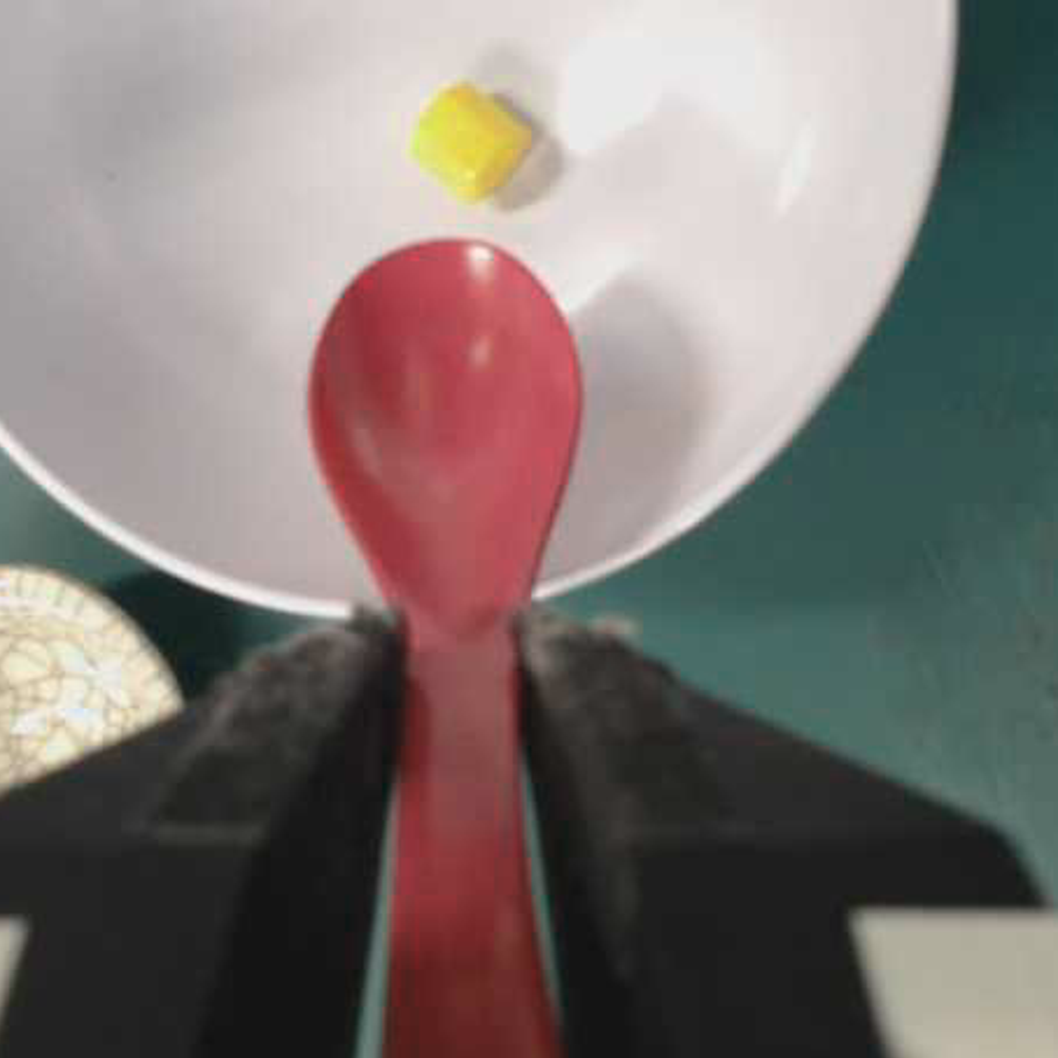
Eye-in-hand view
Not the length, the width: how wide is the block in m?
0.017 m
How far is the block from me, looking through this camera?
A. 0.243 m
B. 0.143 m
A.
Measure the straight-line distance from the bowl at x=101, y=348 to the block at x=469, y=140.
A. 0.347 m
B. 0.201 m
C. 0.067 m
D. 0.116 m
C.
